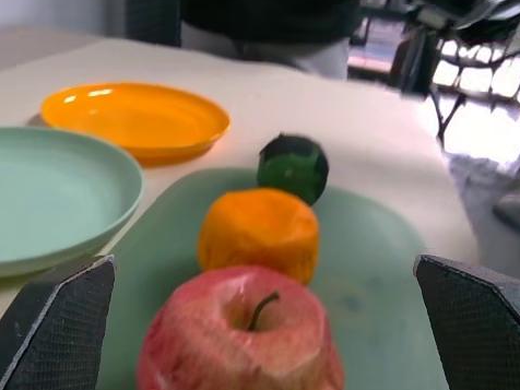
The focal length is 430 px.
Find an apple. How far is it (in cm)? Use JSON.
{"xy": [239, 373], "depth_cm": 12.8}
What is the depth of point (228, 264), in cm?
21.8
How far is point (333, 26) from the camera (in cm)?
85.3
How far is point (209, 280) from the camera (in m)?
0.164
